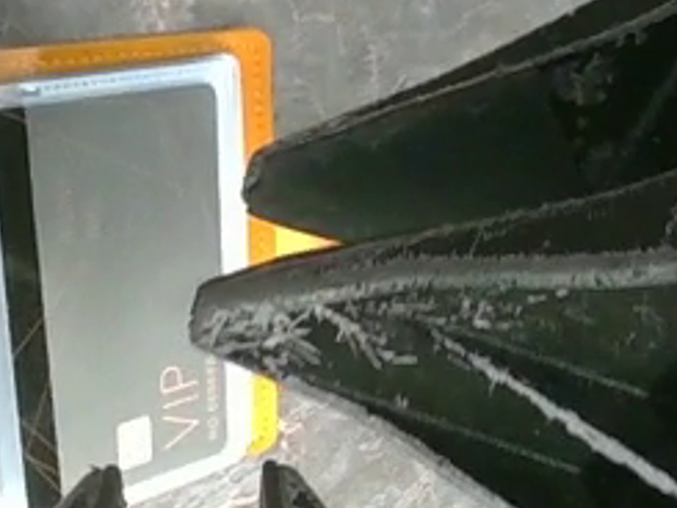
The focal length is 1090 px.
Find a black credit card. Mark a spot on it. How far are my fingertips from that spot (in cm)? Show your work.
Where the fingertips would meet: at (186, 500), depth: about 14.9 cm
Black credit card: at (109, 202), depth: about 21.9 cm
Ahead = object depth - fingertip depth = 21.9 - 14.9 = 7.0 cm
Right of the fingertips: about -1.7 cm
Down from the fingertips: about -5.1 cm
Distance = sqrt(ahead^2 + right^2 + down^2) = sqrt(7.0^2 + (-1.7)^2 + (-5.1)^2) = 8.8 cm
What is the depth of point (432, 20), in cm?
28.3
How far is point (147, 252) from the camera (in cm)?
22.8
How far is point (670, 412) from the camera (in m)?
0.16
